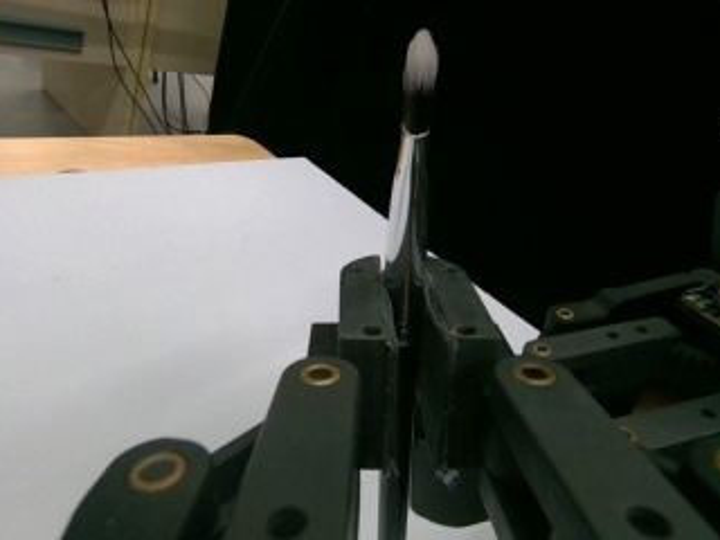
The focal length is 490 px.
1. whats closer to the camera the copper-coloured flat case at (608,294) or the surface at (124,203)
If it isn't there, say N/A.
N/A
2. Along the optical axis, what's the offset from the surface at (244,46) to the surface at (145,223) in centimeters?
-96.5 cm
